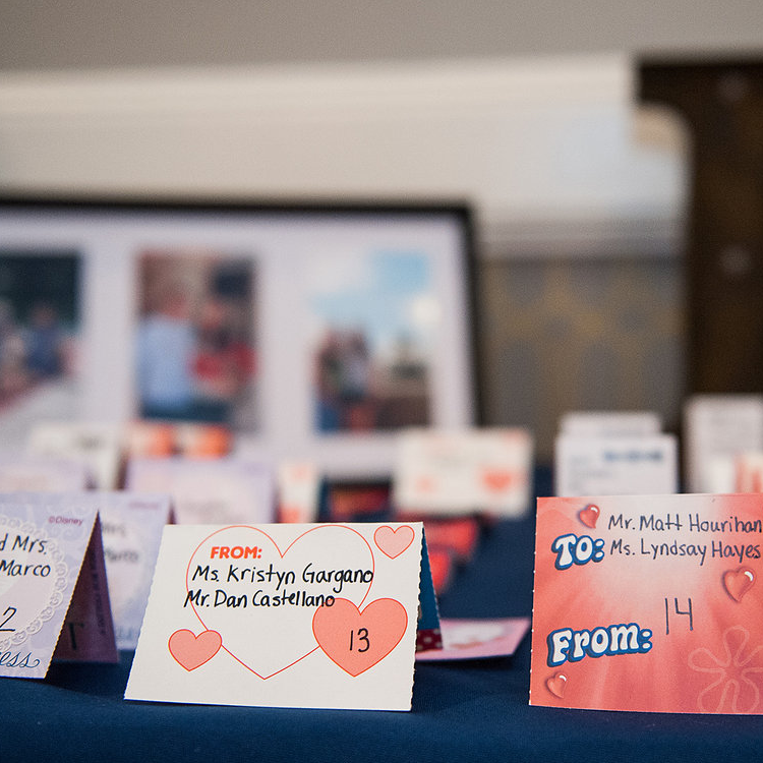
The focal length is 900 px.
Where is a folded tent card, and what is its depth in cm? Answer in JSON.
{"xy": [286, 615], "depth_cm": 28.9}
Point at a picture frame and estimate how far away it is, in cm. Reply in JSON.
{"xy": [180, 320], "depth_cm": 66.9}
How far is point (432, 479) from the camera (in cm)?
58.5
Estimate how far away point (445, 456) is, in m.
0.593
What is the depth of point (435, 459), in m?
0.591
